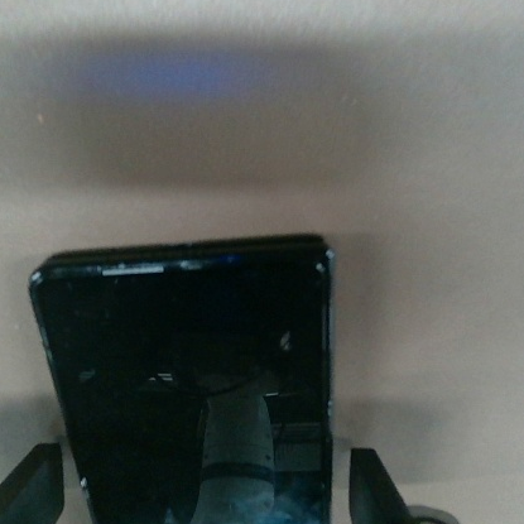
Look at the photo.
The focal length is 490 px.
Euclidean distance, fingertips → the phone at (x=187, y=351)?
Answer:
61 mm
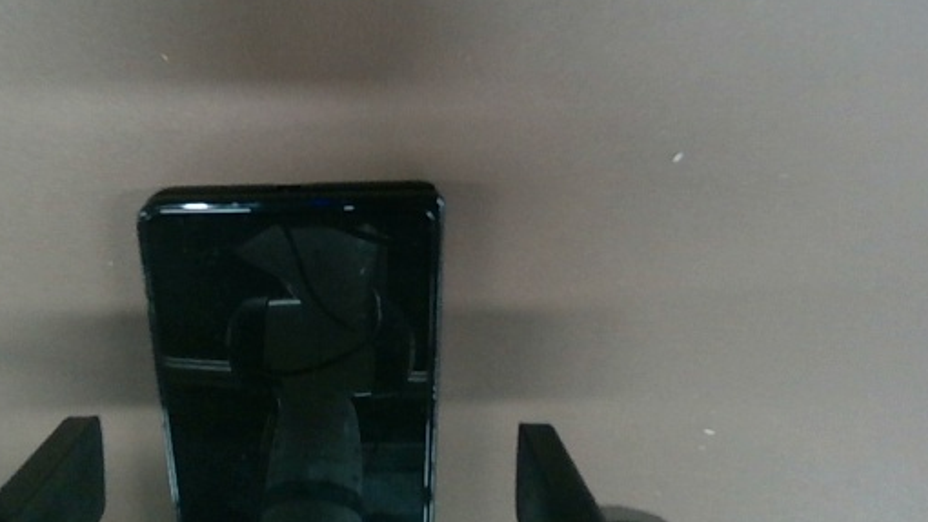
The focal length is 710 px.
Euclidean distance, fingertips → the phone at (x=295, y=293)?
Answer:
34 mm
